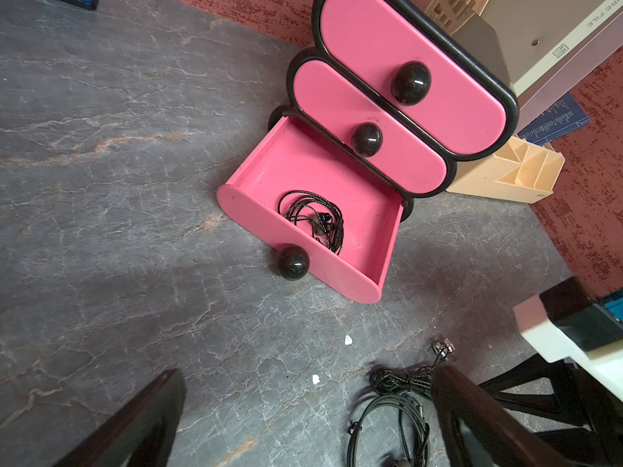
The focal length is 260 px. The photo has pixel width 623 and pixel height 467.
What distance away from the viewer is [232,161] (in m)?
0.291

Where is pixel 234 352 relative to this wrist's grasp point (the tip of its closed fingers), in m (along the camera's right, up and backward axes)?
(-0.060, -0.038, -0.113)

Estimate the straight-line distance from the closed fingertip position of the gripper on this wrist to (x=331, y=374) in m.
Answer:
0.156

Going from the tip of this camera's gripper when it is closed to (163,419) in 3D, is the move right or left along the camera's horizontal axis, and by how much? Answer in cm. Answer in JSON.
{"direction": "left", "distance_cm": 4.6}

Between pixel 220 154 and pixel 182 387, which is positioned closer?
pixel 182 387

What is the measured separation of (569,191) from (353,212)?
24.28 inches

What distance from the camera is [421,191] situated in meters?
0.288

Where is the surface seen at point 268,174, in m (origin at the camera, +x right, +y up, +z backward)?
(-0.047, 0.061, -0.289)

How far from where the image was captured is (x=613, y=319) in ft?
0.514

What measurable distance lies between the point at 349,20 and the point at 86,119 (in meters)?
0.247

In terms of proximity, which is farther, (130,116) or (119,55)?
(119,55)

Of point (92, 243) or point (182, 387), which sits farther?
point (92, 243)

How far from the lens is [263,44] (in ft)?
1.398

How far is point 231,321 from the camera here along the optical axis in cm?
21.8

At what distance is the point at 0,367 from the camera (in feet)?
0.493

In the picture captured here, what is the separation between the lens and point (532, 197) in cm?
58.5

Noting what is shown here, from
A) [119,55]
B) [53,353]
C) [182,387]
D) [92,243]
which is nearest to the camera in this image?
[182,387]

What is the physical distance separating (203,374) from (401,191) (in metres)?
0.253

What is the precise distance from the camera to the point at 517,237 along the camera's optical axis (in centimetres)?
52.1

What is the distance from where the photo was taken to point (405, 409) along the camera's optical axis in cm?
24.1

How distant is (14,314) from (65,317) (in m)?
0.026

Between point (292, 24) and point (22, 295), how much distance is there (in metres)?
0.516

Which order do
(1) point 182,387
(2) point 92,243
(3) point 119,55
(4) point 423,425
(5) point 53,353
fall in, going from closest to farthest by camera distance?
1. (1) point 182,387
2. (5) point 53,353
3. (2) point 92,243
4. (4) point 423,425
5. (3) point 119,55

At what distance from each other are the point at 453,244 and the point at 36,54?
1.774 feet

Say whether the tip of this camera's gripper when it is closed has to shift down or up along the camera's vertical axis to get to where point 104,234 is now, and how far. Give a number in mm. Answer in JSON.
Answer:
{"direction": "up", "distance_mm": 49}

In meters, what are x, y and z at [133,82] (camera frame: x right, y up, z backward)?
(-0.192, 0.153, -0.280)

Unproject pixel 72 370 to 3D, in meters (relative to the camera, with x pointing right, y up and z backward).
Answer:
(-0.149, -0.080, -0.163)
